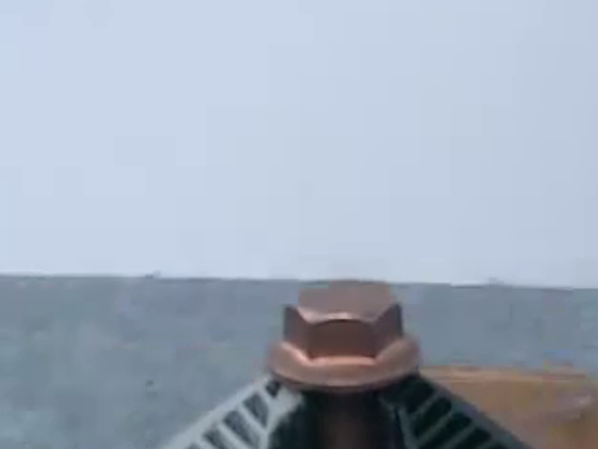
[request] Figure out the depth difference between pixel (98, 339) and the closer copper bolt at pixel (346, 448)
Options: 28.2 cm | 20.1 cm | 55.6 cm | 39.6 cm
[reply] 28.2 cm
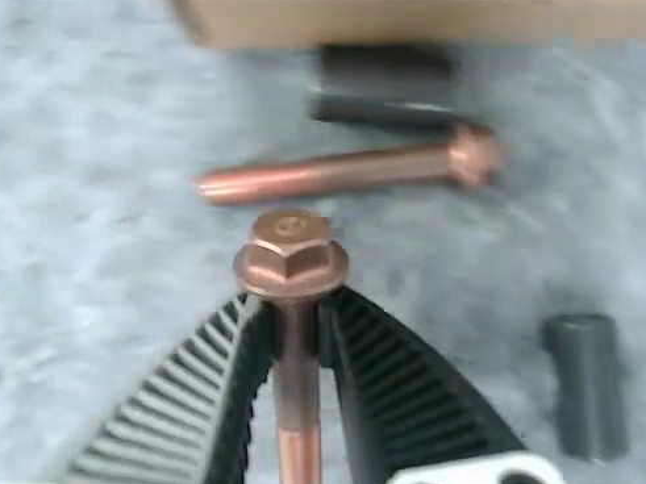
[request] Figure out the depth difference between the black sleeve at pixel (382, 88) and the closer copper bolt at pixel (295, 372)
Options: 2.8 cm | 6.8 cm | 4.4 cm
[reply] 2.8 cm
